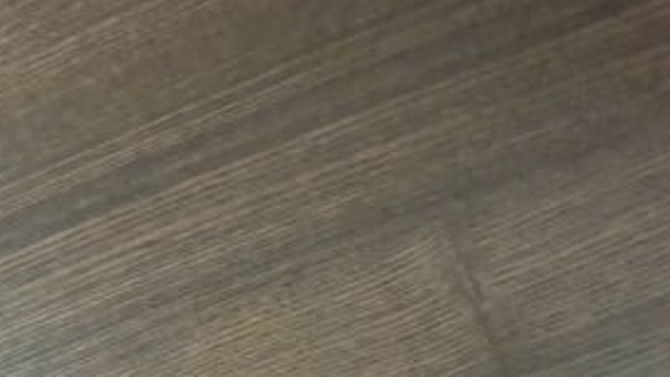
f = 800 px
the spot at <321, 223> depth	274 millimeters.
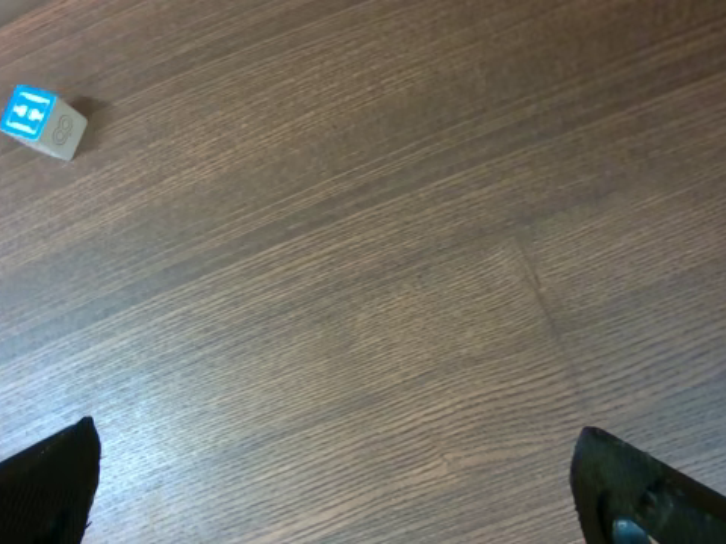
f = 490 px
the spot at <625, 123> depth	273 millimeters.
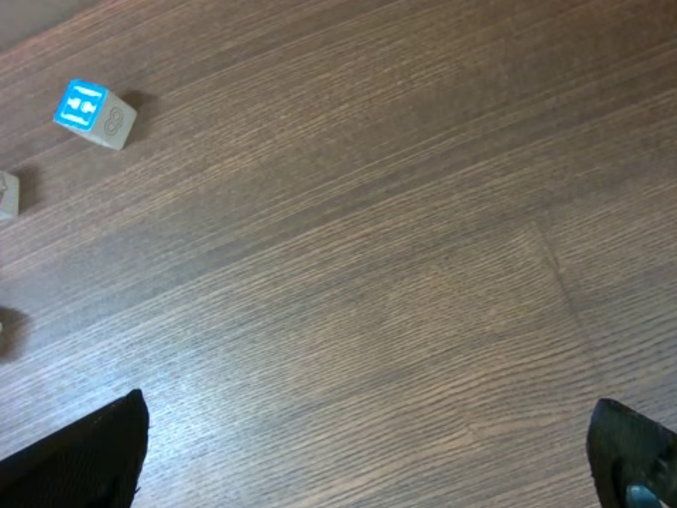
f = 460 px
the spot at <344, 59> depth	301 millimeters.
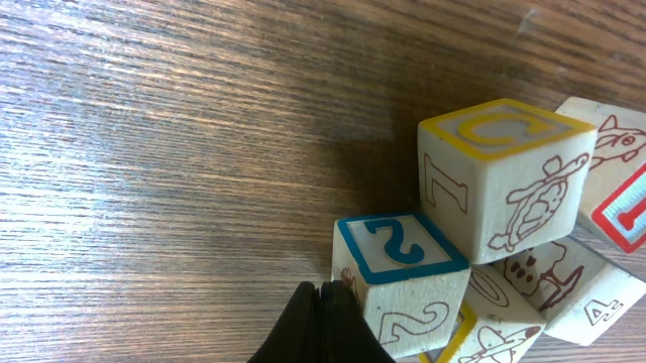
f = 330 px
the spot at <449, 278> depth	80 millimeters.
